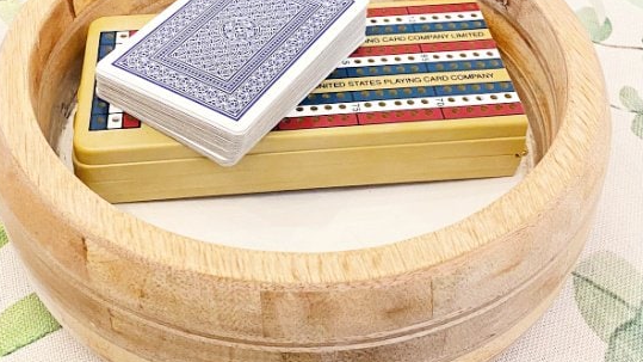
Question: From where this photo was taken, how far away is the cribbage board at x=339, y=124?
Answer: 52.5 cm

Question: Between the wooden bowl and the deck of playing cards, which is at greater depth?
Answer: The deck of playing cards

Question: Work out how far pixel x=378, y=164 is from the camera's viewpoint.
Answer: 53.0 cm

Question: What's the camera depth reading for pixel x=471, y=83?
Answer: 54.6 cm

